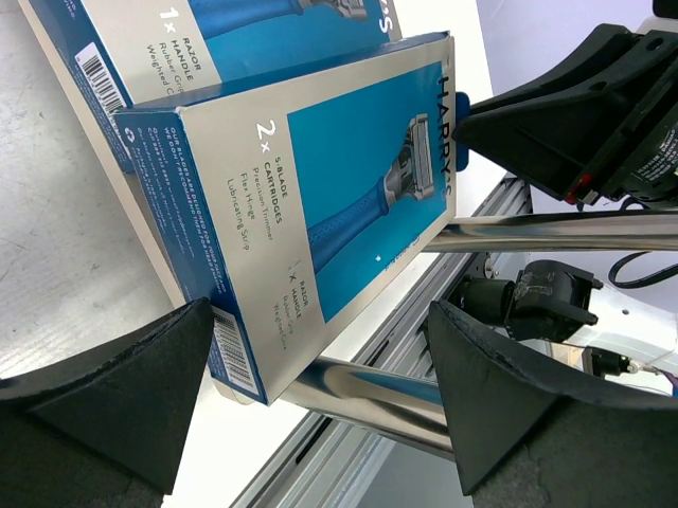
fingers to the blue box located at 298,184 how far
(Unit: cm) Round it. About 4 centimeters straight-line.
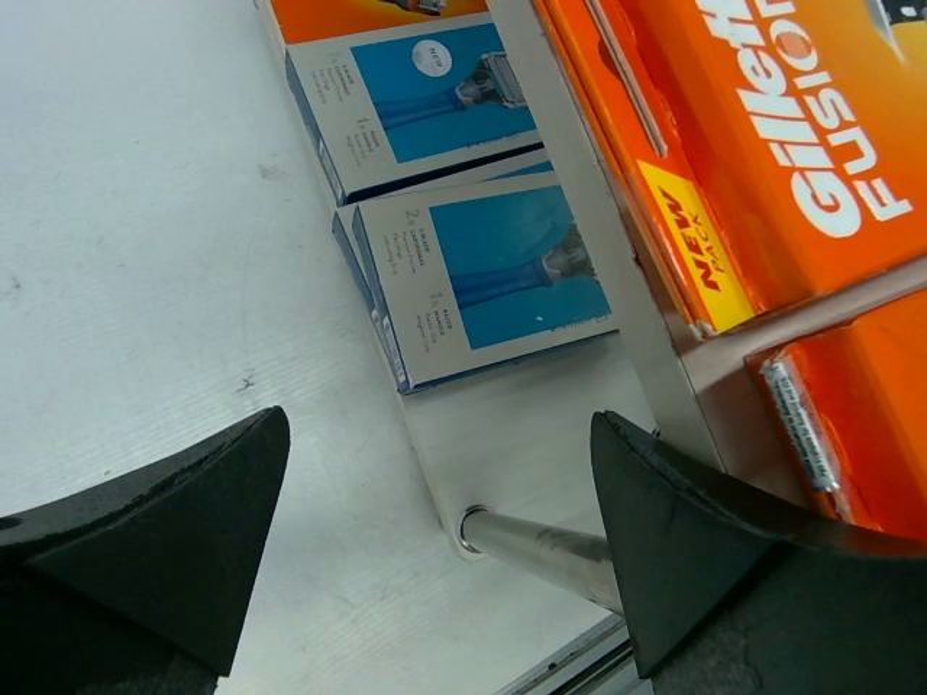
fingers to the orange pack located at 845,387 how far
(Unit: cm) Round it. About 9 centimeters straight-line.
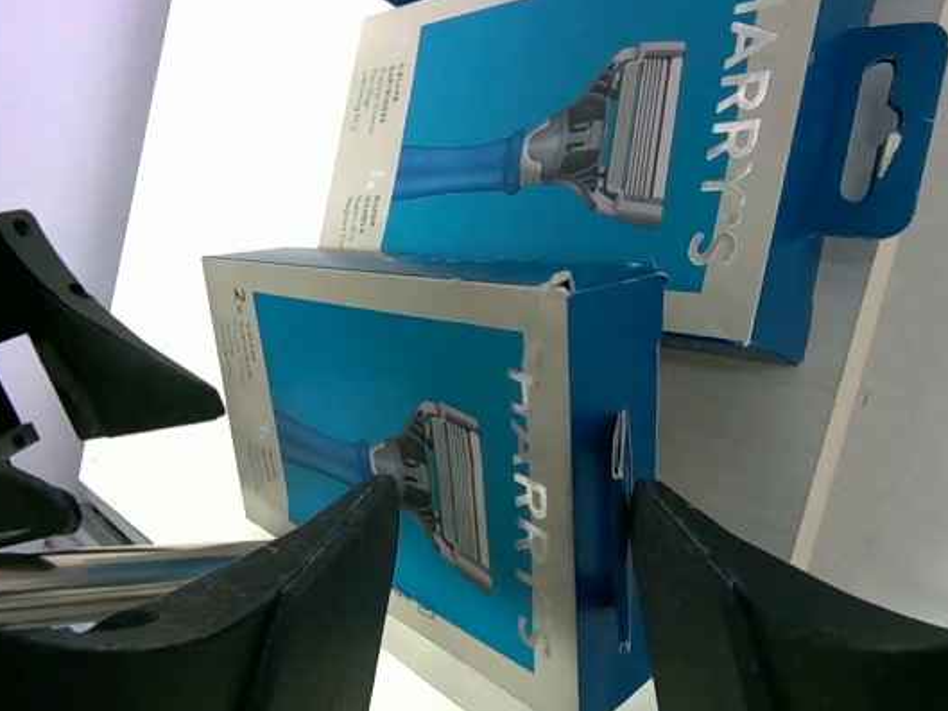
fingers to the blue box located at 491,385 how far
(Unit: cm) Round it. About 2 centimeters straight-line.
